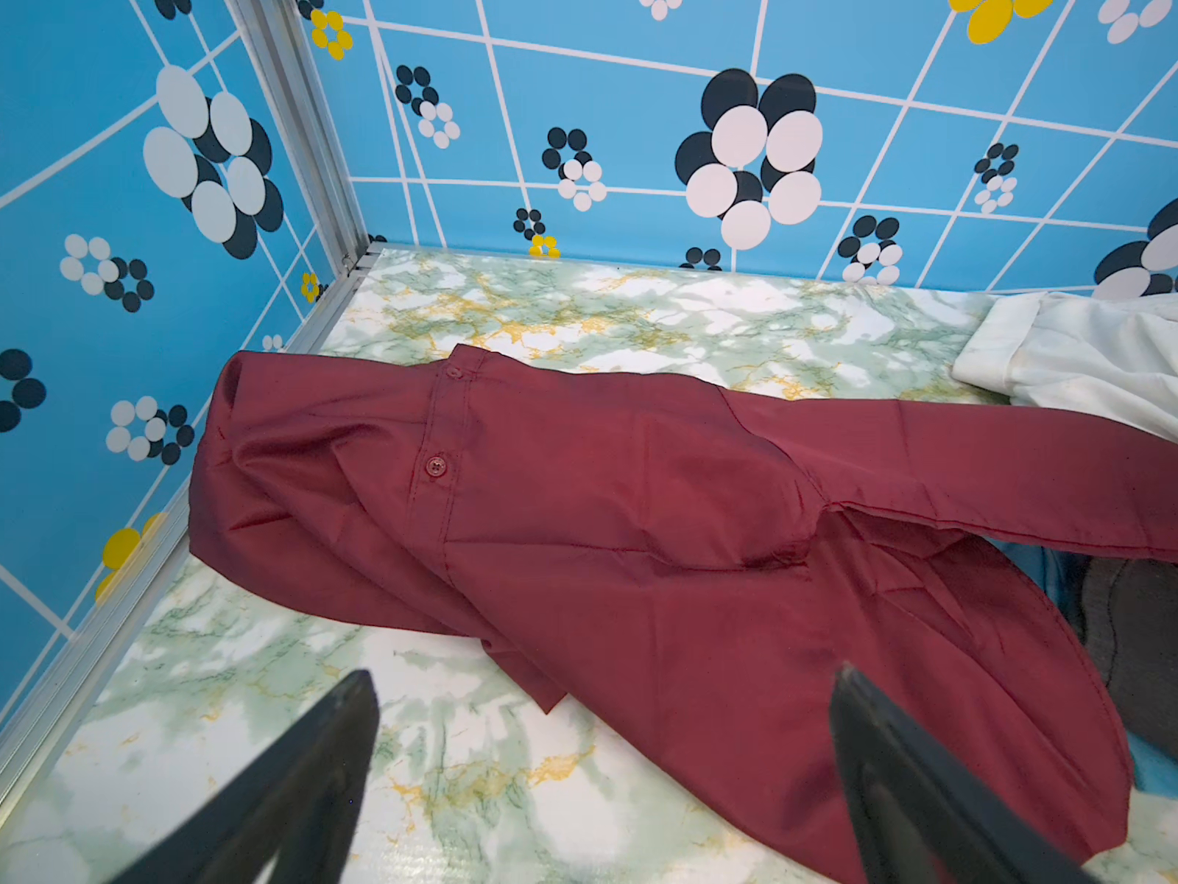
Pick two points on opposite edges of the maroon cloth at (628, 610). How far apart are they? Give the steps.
True span ≈ 53.5 cm
Edges: (211, 565), (1088, 661)
Apparent span = √((1088 - 211)² + (661 - 565)²) = 882 px
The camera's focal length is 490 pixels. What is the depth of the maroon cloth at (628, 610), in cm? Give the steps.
Distance from the camera = focal length · true span / apparent span = 490 · 53.5 / 882 = 29.7 cm
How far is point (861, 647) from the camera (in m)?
0.300
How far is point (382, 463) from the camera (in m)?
0.313
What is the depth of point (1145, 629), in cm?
29.0
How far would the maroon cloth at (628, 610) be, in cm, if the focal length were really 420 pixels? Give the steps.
Distance from the camera = focal length · true span / apparent span = 420 · 53.5 / 882 = 25.5 cm
